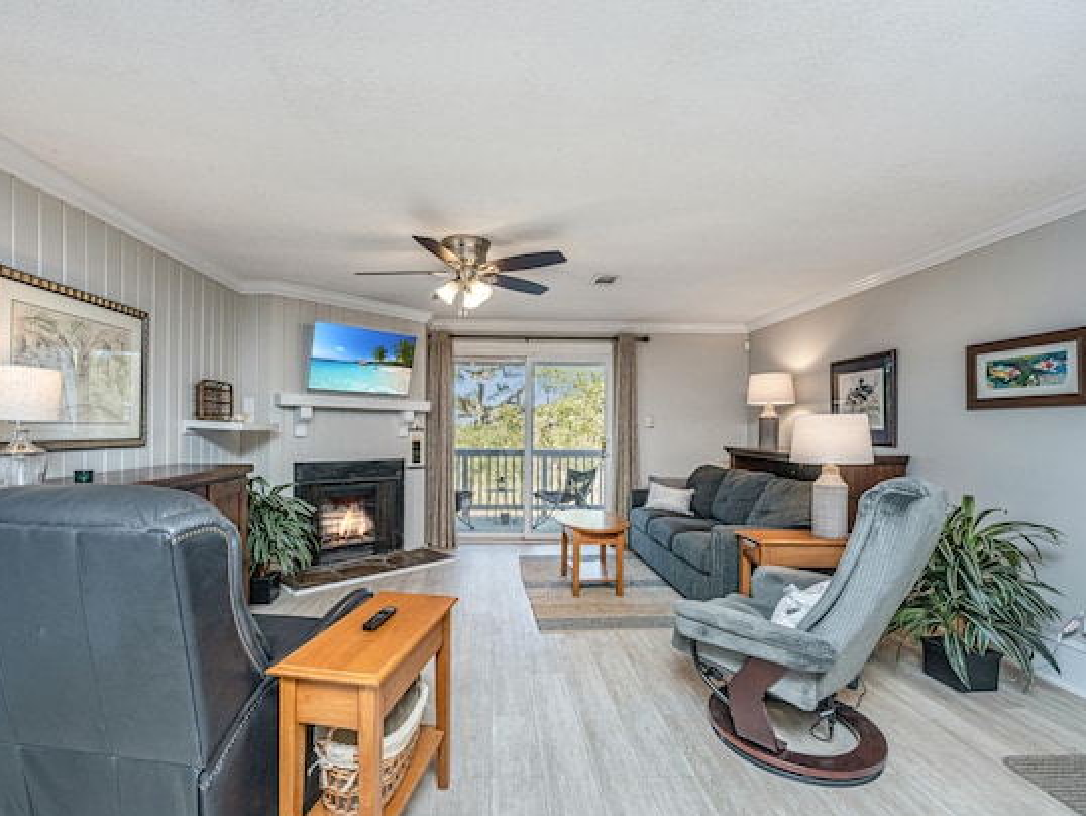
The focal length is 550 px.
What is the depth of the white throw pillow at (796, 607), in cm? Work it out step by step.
Opposite edges: (823, 580), (788, 628)
Physical size ≈ 24.1 cm
Size in pixels = √((823 - 788)² + (628 - 580)²) = 59 px
Distance from the camera = focal length × physical size / size in pixels = 550 × 24.1 / 59 = 224.7 cm
